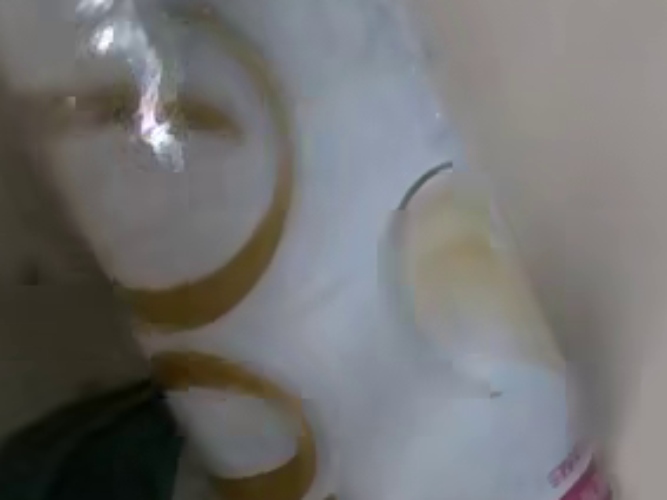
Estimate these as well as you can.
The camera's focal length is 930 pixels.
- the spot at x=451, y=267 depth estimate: 0.10m
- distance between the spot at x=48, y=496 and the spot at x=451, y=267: 0.05m
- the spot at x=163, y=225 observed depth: 0.08m
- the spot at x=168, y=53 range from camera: 0.08m
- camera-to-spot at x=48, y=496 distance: 0.07m
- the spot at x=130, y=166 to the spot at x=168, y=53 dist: 0.01m
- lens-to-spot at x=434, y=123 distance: 0.10m
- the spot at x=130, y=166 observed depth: 0.08m
